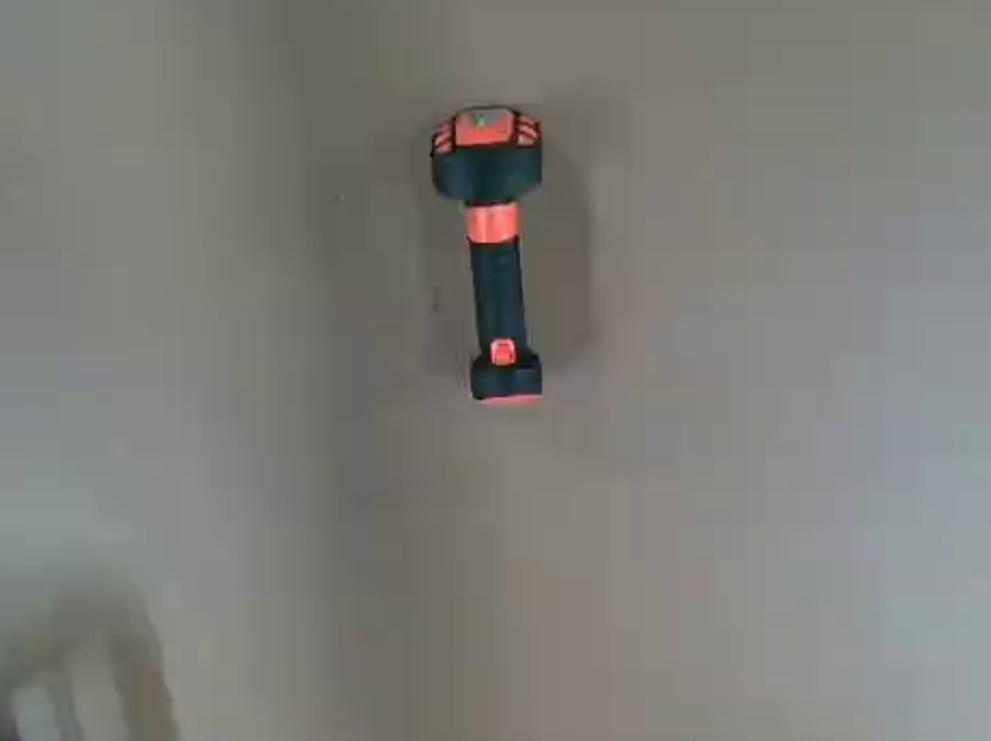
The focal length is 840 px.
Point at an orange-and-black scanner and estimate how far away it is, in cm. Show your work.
Pixel: (486, 151)
Edge pixels: (486, 106), (486, 402)
Size in the image = 402 − 106 = 296 px
Actual size ≈ 18.8 cm
Distance = focal length × actual size / size in the image = 840 × 18.8 / 296 = 53.4 cm
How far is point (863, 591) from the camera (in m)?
0.63
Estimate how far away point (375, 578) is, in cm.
63.5
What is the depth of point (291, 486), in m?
0.62
